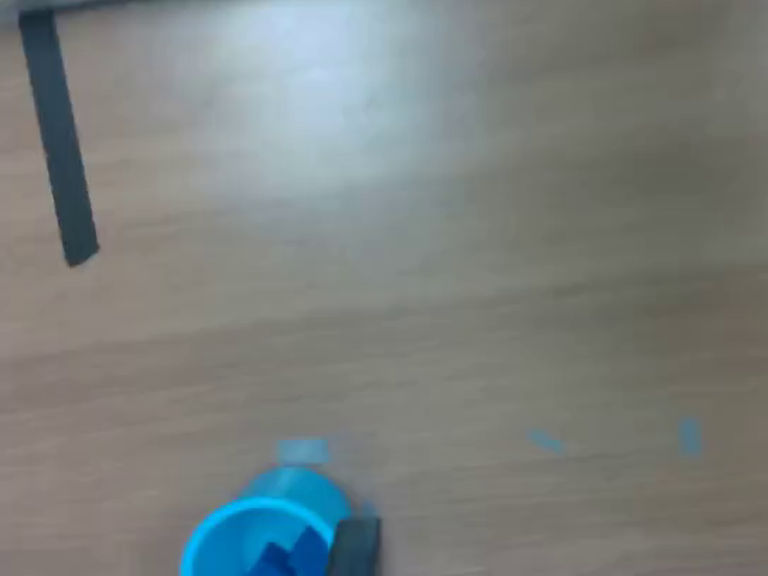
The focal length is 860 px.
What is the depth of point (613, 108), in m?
0.54
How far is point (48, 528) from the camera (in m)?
0.59
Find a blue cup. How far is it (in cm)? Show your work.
Pixel: (287, 501)
Opposite edges: (187, 543), (345, 496)
Span in the image = √((345 − 187)² + (543 − 496)²) = 165 px
True span ≈ 10.3 cm
Depth = focal length × true span / span in the image = 860 × 10.3 / 165 = 53.7 cm
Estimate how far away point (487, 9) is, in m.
0.53
